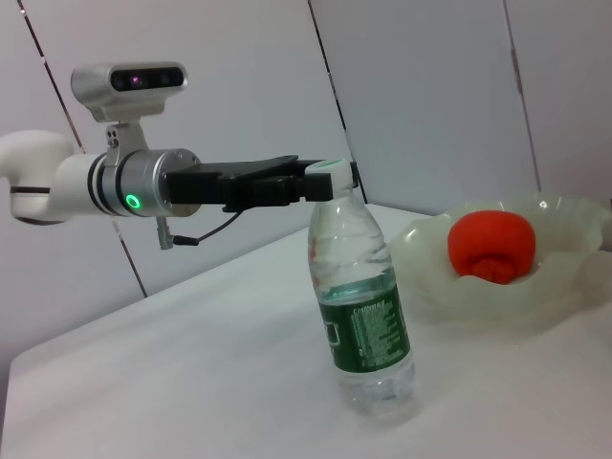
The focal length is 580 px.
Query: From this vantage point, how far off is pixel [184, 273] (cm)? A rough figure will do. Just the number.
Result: 93
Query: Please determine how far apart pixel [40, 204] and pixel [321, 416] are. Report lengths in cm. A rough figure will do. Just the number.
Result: 31
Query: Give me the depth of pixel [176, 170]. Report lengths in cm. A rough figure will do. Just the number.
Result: 46
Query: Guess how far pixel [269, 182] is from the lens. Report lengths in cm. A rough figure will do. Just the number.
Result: 40
